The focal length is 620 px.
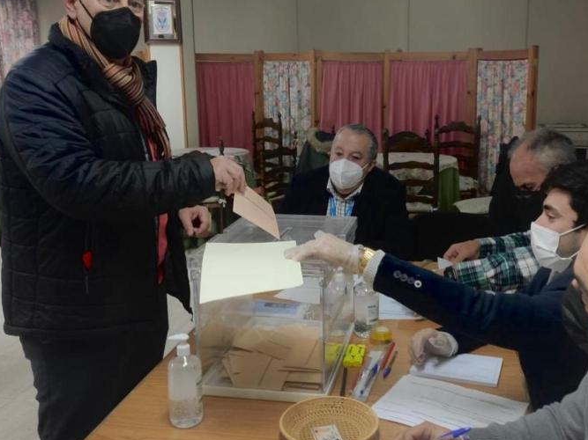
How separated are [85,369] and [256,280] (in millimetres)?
594

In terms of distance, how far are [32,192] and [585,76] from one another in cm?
647

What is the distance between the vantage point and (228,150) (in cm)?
523

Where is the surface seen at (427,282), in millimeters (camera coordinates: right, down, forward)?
(279, 130, 1297)

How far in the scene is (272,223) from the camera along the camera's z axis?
4.39ft

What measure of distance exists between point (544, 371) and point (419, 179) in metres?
3.90

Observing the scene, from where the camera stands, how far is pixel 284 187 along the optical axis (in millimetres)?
5862

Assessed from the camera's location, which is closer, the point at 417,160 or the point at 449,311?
the point at 449,311

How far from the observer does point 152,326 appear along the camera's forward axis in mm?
1620

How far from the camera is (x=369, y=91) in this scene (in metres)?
5.83

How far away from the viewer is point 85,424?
157 cm

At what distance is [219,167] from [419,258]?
177cm

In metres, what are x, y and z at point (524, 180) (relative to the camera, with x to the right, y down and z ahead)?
(0.85, -0.14, 2.26)

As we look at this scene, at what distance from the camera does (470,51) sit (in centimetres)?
551

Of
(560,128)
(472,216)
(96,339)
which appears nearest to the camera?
(96,339)

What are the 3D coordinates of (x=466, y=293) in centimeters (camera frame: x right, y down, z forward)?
(37, 16, 131)

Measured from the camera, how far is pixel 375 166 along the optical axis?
2.83 meters

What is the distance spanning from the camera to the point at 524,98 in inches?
214

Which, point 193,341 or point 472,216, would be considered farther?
point 472,216

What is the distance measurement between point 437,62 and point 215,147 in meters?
2.25

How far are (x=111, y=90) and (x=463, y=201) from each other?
3856mm

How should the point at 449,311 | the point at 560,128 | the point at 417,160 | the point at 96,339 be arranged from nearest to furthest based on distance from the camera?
the point at 449,311 → the point at 96,339 → the point at 417,160 → the point at 560,128
